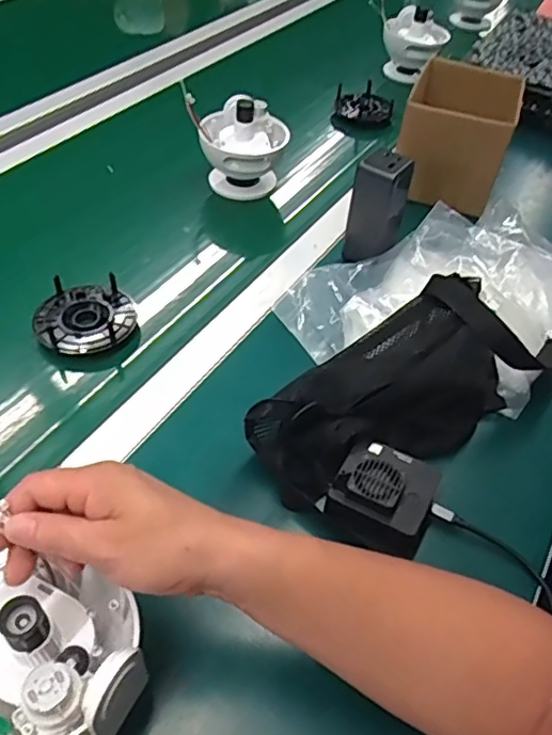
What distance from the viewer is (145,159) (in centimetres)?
85.2

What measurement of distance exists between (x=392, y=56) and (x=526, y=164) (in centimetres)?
31.8

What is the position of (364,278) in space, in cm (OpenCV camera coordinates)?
(10.2, -10.2, 72.1)

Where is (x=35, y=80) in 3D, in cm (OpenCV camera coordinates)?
(-55.8, -66.7, 145.9)

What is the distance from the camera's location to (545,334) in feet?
2.230

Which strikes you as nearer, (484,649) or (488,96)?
(484,649)

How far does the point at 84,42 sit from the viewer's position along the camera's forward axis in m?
1.404

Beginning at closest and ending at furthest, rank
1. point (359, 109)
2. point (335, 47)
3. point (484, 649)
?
point (484, 649) → point (359, 109) → point (335, 47)

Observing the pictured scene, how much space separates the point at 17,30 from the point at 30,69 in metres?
0.081

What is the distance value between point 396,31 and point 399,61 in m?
0.047

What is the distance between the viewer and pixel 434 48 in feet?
3.391

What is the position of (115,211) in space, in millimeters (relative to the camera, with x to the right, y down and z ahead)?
(-230, -224, 903)

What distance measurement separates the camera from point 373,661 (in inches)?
14.23

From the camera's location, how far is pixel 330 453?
0.525m

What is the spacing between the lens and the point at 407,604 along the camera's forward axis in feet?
1.163

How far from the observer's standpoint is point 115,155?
0.859m

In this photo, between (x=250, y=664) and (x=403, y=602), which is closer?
(x=403, y=602)

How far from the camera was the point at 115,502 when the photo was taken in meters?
0.349

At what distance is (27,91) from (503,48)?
107.1cm

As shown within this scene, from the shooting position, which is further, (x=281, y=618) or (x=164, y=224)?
(x=164, y=224)

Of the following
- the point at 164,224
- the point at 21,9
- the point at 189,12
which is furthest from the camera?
the point at 189,12

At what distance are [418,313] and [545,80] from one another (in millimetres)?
577

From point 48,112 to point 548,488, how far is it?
91.4cm
